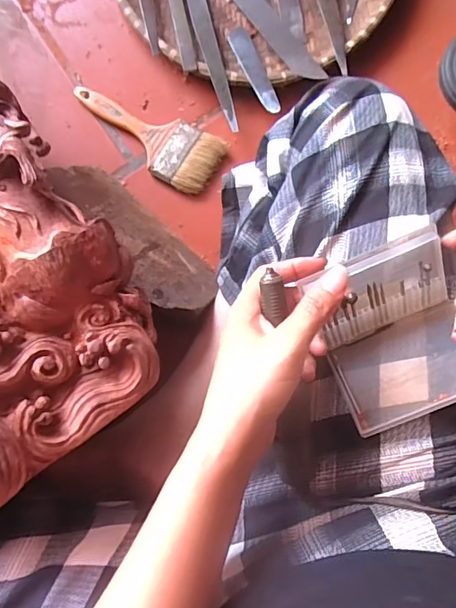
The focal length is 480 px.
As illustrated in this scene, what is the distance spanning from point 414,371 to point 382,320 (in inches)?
1.65

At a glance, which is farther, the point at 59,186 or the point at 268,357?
the point at 59,186

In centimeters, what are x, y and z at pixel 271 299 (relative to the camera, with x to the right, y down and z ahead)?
(2.8, -0.3, 30.7)

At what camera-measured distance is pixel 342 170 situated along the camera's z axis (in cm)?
37.9

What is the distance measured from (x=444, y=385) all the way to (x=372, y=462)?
0.07 metres

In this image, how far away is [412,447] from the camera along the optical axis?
32.9cm

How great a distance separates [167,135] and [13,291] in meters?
0.29

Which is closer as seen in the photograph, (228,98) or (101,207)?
(101,207)

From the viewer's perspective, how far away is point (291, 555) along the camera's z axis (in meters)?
0.30

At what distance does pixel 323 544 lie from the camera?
0.998 ft

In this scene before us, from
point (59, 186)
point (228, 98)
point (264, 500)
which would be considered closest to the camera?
point (264, 500)

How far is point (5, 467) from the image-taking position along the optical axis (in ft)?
0.91

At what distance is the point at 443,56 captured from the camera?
1.741ft

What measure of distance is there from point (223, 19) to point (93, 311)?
1.316 feet

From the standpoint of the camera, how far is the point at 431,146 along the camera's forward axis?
401 millimetres

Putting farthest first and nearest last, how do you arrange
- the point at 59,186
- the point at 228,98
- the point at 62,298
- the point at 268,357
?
the point at 228,98, the point at 59,186, the point at 62,298, the point at 268,357

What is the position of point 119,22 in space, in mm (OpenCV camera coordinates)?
(-123, -319, 542)

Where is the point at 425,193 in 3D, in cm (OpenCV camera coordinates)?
(15.4, -8.6, 37.2)

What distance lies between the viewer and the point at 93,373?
325mm

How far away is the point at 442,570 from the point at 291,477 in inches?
4.09

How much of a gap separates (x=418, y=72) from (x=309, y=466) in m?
0.46

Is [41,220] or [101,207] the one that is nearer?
[41,220]

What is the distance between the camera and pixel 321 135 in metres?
0.39
